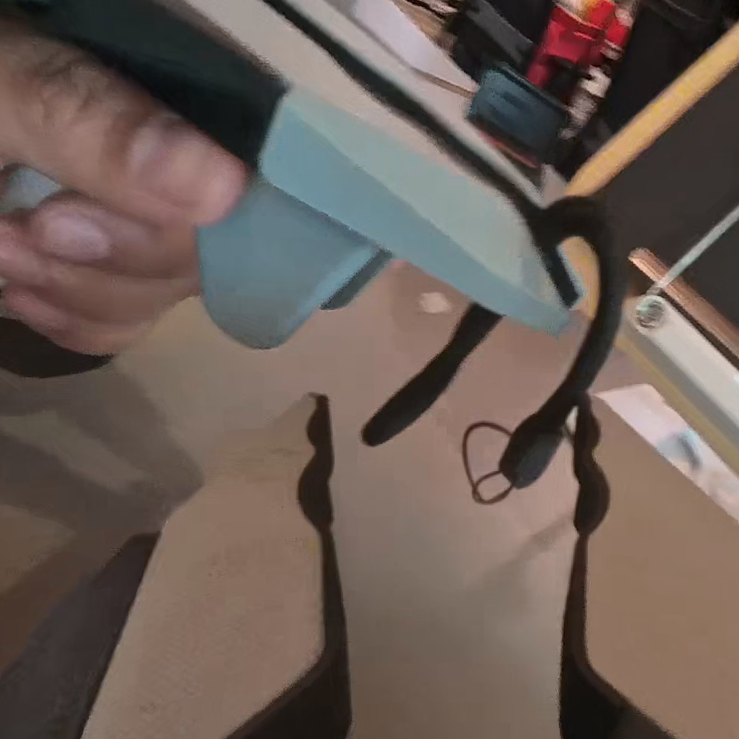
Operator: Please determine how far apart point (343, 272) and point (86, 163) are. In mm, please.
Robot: about 47 mm
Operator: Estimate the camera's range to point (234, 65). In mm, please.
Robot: about 107 mm
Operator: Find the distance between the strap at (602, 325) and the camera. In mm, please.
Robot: about 116 mm
